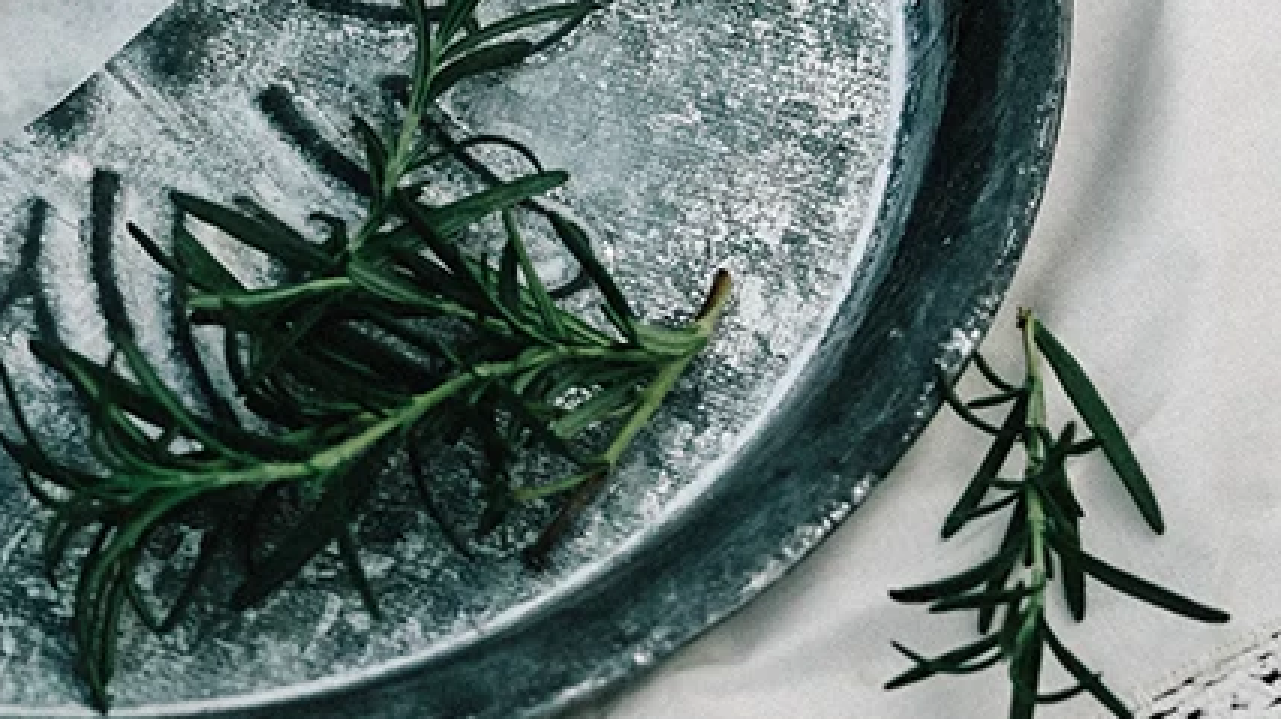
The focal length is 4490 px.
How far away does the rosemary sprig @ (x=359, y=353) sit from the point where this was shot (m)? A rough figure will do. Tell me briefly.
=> Seen from the camera, the rosemary sprig @ (x=359, y=353) lies at a depth of 0.61 meters.
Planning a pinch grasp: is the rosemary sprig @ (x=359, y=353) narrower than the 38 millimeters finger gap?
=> No.
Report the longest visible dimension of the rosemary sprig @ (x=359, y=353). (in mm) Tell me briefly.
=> At its longest, the rosemary sprig @ (x=359, y=353) measures roughly 107 millimeters.
